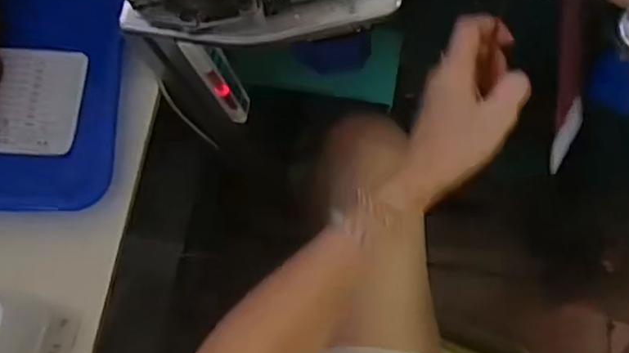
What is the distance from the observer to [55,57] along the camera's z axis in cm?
56.0

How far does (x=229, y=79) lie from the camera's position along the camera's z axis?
21.47 inches

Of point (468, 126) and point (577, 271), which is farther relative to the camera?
point (577, 271)

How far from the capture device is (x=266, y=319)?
39.0 cm

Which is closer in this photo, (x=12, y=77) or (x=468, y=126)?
(x=468, y=126)

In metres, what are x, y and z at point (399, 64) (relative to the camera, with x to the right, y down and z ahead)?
(0.092, -0.120, 0.616)

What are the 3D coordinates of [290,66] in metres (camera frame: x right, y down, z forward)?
(-0.022, -0.106, 0.568)

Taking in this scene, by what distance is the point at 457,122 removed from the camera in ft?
1.33

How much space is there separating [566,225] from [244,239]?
1.954ft

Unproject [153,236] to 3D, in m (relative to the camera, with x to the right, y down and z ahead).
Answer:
(-0.265, 0.099, 1.007)

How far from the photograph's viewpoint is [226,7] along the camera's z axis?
1.333 ft

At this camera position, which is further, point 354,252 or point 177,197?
point 177,197

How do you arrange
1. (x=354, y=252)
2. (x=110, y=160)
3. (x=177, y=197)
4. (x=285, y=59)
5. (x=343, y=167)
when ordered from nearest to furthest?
1. (x=354, y=252)
2. (x=110, y=160)
3. (x=285, y=59)
4. (x=343, y=167)
5. (x=177, y=197)

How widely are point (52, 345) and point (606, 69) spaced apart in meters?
0.49

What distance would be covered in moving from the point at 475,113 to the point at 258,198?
0.72 meters

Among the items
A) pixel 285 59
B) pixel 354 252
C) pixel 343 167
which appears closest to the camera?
pixel 354 252

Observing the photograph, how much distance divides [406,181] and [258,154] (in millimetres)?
676

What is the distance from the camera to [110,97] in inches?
19.94

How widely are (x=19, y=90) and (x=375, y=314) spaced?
375mm

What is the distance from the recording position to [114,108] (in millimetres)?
505

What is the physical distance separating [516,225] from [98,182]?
2.737ft

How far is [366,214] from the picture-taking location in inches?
15.70

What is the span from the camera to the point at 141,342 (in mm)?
1032
